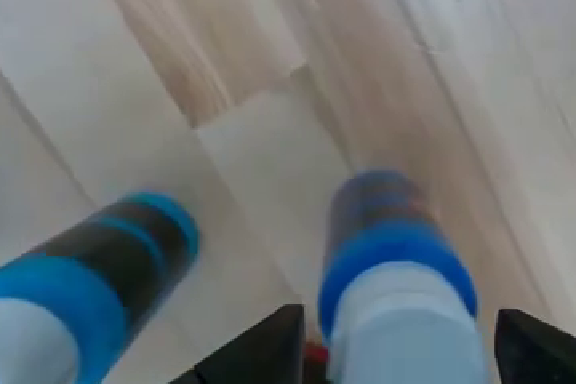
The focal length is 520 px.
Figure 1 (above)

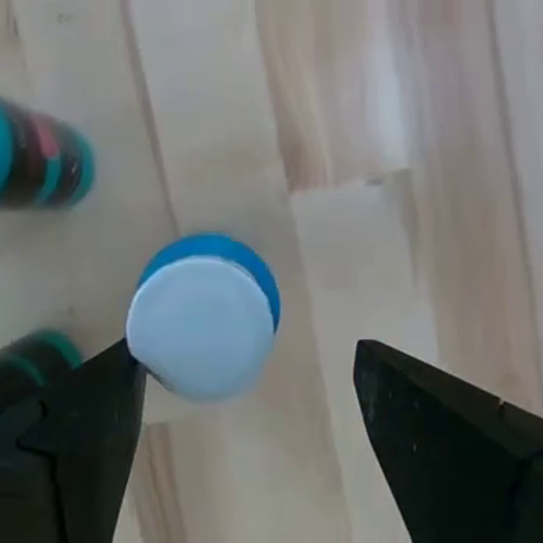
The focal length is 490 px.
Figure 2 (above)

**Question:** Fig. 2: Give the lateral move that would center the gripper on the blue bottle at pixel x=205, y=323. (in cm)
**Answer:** Left: 1.1cm

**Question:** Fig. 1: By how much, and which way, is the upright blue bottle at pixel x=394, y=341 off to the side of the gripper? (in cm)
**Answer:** Left: 0.4cm

